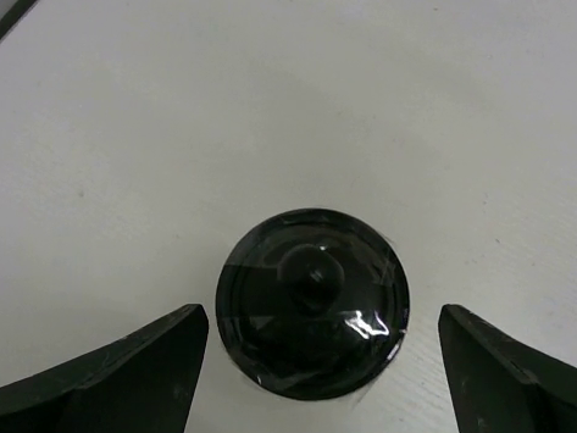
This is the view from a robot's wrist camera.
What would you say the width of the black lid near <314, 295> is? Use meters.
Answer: 0.061 m
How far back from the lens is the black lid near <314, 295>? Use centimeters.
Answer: 11.8 cm
